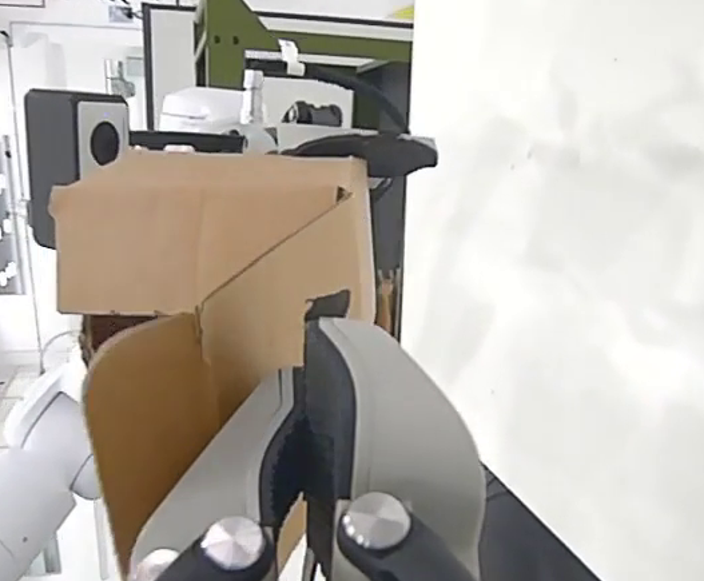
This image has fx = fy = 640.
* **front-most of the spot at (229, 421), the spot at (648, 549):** the spot at (229, 421)
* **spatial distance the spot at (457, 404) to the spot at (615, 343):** 226 mm
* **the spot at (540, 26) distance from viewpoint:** 437 mm
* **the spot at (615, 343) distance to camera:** 377 mm
